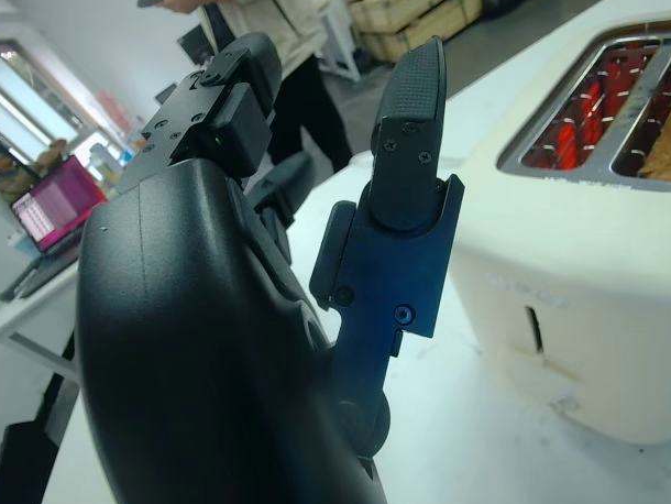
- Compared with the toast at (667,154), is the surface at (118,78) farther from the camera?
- yep
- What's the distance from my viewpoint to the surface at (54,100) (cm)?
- The camera is 214.6 cm from the surface at (54,100).
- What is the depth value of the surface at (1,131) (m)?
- Roughly 1.825 m from the viewpoint.
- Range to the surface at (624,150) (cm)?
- 12.8 cm from the camera.
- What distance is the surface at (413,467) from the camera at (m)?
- Close to 0.210 m.
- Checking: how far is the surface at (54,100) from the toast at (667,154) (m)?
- I get 3.041 m.
